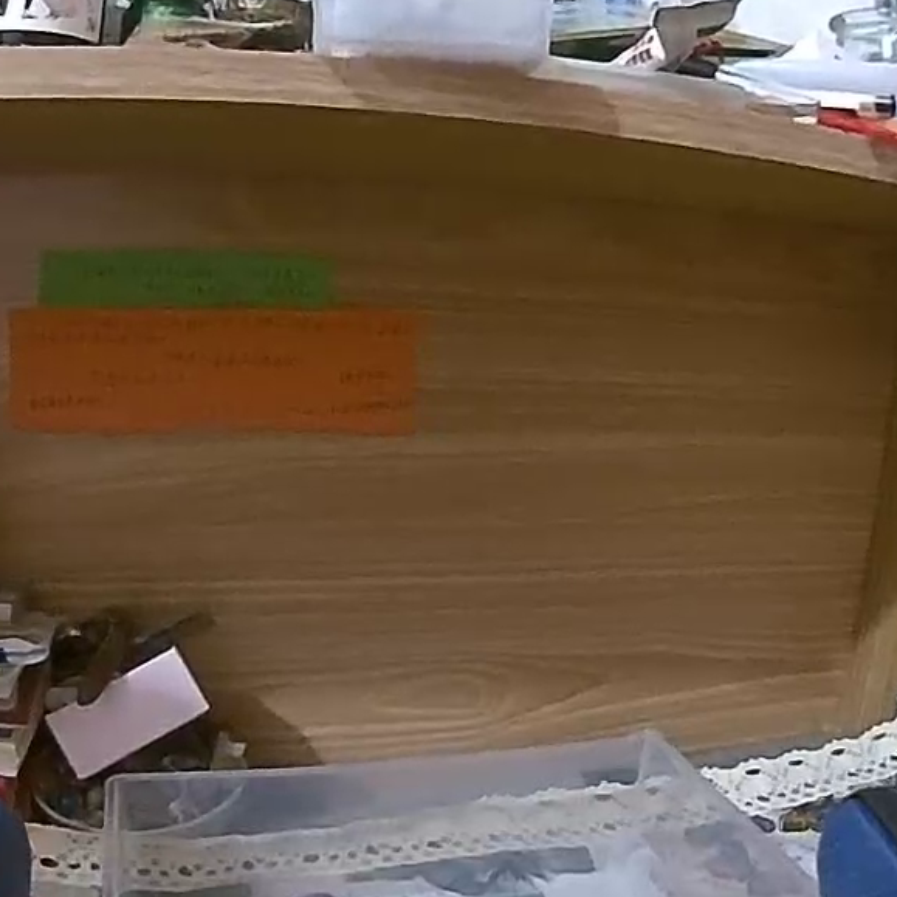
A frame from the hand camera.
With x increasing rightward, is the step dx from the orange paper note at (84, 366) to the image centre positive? yes
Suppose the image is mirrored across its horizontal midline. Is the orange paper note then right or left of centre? left
